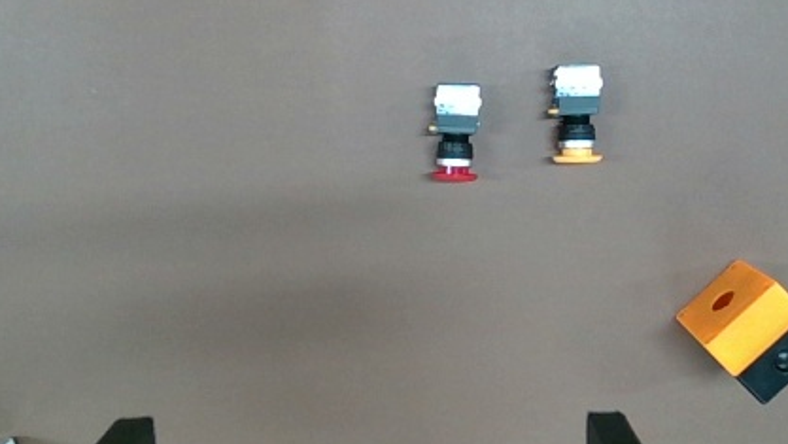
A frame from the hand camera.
Question: So in this frame, is the gripper off to the left or the right of the red-capped button @ 456,129?
Options: right | left
Answer: left

Question: Horizontally in the photo, is the path from the red-capped button @ 456,129 to the yellow-capped button @ 577,110 to the right or to the left?
Options: right | left
Answer: right

Question: Would advancing the gripper 500 millimetres along its pointing direction leave the fingertips short of the point level with the yellow-capped button @ 577,110?
Options: Yes | No
Answer: No

